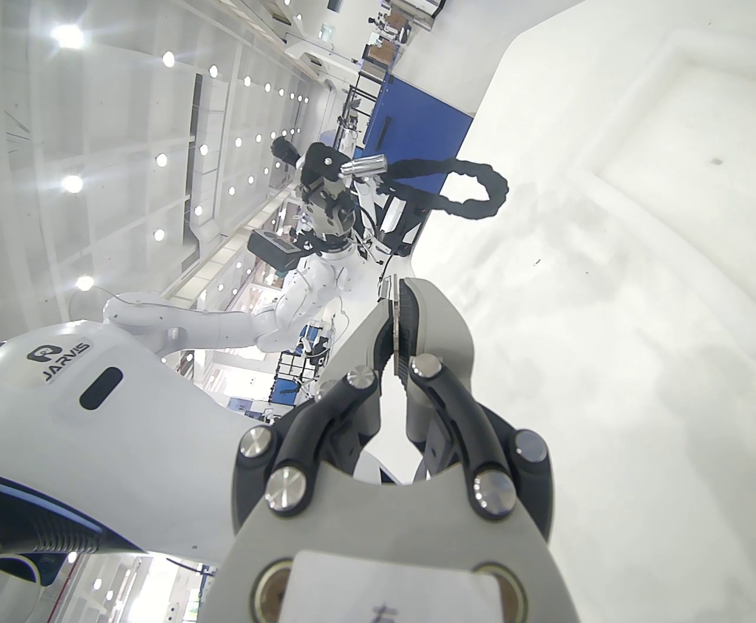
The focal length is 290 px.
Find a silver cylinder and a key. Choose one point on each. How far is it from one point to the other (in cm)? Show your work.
Silver cylinder: at (367, 166), depth ≈ 32.1 cm
Key: at (395, 307), depth ≈ 11.9 cm
Gap across the image ≈ 15.4 cm
Depth gap = 32.1 − 11.9 = 20.2 cm
Straight-line distance = √(gap across the image² + depth gap²) = √(15.4² + 20.2²) = 25.4 cm
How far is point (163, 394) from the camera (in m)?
0.41
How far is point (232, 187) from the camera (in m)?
5.72
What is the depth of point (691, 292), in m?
0.20
